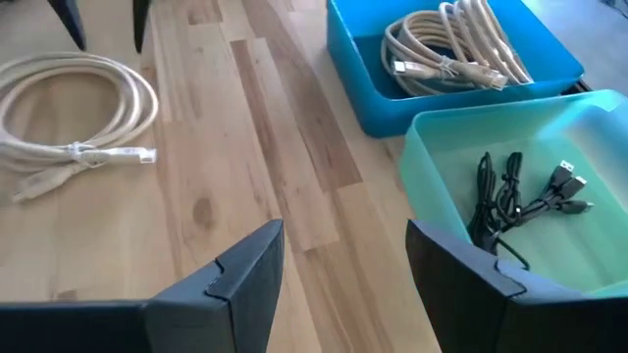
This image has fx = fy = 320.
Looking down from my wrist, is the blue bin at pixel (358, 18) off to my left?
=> No
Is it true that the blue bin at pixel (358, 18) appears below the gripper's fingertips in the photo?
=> No.
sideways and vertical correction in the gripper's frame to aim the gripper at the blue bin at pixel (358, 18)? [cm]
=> Aligning the claw with the blue bin at pixel (358, 18) in the end effector's frame takes 3.7 centimetres right and 10.4 centimetres up.
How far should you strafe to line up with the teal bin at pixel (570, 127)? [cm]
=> It's 28.3 centimetres right.
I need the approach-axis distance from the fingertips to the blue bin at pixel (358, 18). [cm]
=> The blue bin at pixel (358, 18) is 33.9 centimetres ahead.
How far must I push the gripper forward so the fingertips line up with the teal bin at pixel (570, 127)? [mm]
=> About 270 millimetres, forward only.
